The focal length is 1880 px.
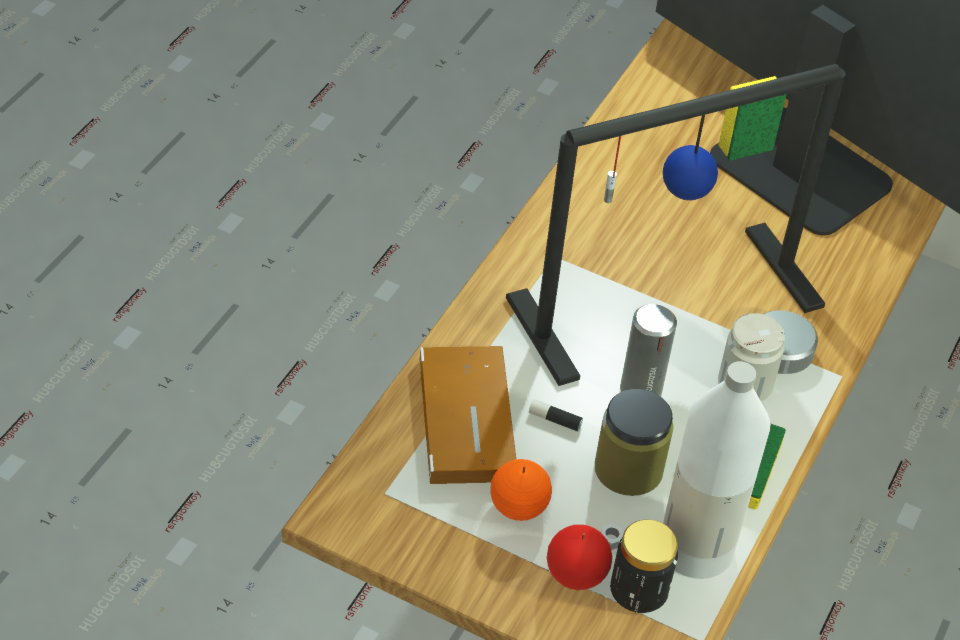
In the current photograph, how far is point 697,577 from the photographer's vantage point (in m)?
2.15

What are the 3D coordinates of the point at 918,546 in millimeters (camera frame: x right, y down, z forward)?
(771, 398, 3303)

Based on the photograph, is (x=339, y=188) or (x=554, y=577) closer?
(x=554, y=577)

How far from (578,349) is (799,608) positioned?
1.02 metres

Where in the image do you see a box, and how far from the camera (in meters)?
[466, 413], 2.263 meters

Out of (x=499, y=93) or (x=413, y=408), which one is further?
(x=499, y=93)

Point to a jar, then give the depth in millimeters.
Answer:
(634,442), 2152 millimeters

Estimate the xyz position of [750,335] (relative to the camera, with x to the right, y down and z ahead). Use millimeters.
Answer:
(328, 19, 2280)

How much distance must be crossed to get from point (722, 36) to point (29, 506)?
1.46 metres

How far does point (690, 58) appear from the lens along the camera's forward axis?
2.79 metres

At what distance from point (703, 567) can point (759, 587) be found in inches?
44.15

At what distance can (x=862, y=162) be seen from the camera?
104.12 inches

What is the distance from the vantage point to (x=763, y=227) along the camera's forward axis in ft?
8.32

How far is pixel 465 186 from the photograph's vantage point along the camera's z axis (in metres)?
3.85

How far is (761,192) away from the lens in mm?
2589

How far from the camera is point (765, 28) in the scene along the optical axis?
8.343 ft

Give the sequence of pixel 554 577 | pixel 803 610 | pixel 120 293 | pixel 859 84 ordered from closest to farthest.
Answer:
pixel 554 577 → pixel 859 84 → pixel 803 610 → pixel 120 293

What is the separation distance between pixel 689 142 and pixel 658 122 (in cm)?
50.8

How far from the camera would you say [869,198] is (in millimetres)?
2595
